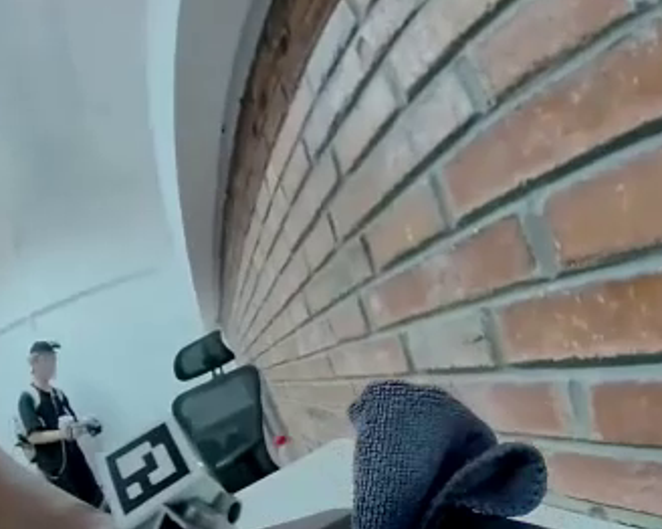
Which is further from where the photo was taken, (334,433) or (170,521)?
(334,433)

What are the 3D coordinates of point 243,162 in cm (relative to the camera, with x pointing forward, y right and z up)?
(72.6, -20.0, 23.4)

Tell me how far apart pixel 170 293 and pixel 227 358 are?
149.2cm

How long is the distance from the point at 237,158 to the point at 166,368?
7.359ft

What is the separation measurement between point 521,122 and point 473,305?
0.135 metres

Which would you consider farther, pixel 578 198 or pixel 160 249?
pixel 160 249

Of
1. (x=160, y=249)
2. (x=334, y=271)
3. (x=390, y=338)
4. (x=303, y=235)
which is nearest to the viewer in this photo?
(x=390, y=338)

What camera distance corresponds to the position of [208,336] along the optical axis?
1468 millimetres

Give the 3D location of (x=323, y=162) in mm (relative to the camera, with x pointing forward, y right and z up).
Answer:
(400, -11, 128)

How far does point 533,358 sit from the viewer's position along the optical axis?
0.575ft

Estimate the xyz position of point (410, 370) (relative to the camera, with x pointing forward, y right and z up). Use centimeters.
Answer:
(31.3, 8.6, -11.5)

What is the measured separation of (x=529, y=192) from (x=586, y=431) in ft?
0.540

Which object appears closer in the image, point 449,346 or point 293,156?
point 449,346

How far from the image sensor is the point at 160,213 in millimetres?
2798

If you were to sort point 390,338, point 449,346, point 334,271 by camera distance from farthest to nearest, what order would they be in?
point 334,271
point 390,338
point 449,346

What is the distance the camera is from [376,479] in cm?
6.3

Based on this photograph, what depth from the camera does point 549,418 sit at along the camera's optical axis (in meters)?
0.163

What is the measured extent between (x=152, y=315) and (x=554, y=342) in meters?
2.887

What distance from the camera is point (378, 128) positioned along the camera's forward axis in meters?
0.294

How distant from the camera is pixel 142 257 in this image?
2.631 m

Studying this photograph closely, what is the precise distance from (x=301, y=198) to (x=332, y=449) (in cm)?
45.2

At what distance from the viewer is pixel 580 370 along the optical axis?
14.3 centimetres

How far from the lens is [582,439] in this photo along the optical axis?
13.8 cm
